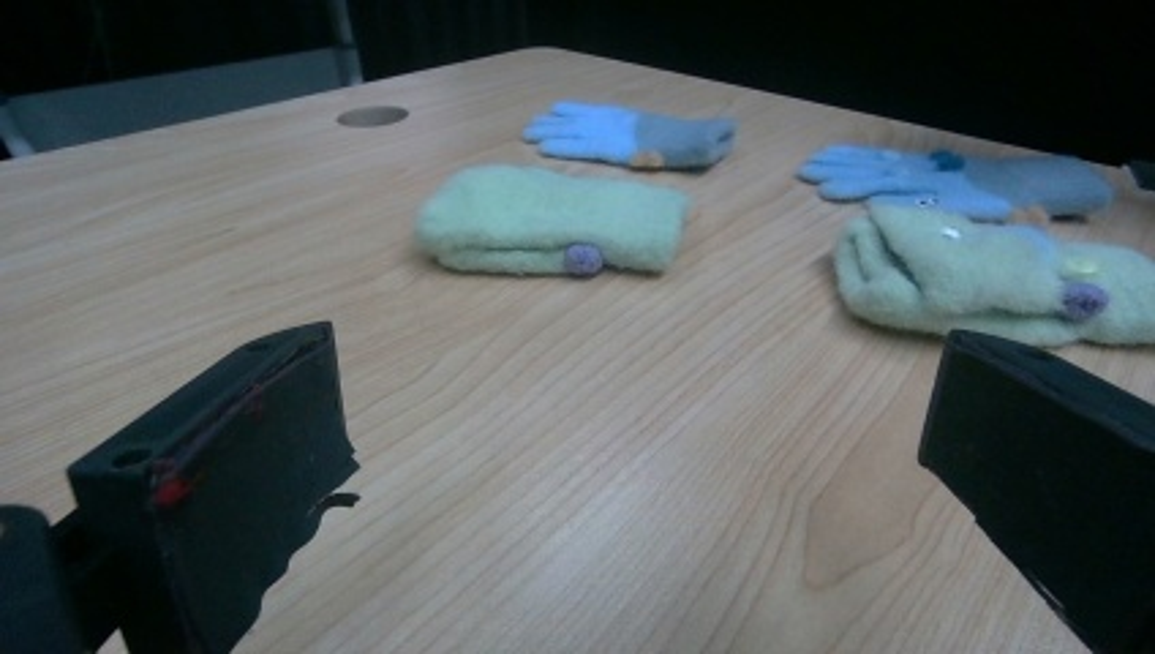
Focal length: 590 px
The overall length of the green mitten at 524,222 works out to 10.7 cm.
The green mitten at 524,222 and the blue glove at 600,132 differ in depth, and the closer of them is the green mitten.
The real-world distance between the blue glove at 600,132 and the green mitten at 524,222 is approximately 14.8 cm.
